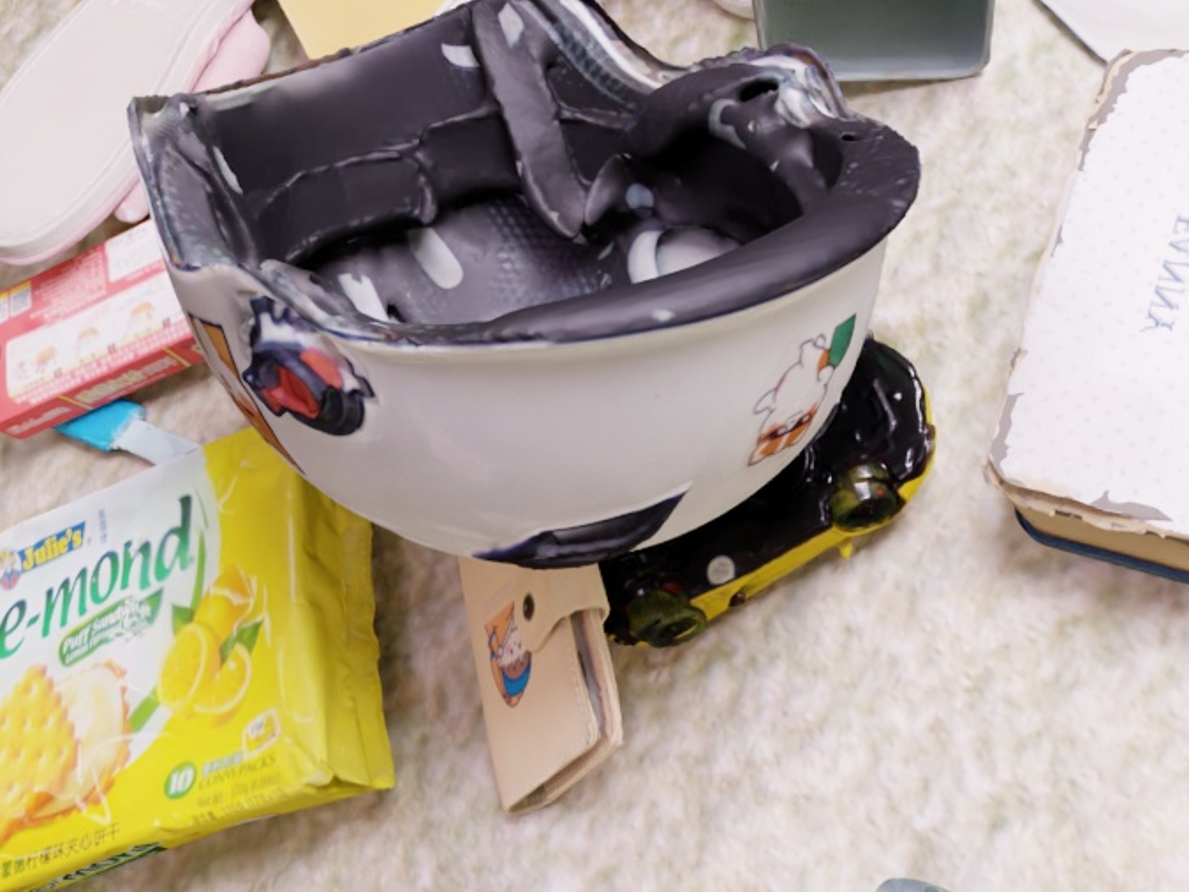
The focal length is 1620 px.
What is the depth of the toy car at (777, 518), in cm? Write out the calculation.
Opposite edges: (620, 644), (924, 387)
True size ≈ 14.5 cm
Apparent size = √((924 − 620)² + (644 − 387)²) = 398 px
Depth = focal length × true size / apparent size = 1620 × 14.5 / 398 = 59.0 cm
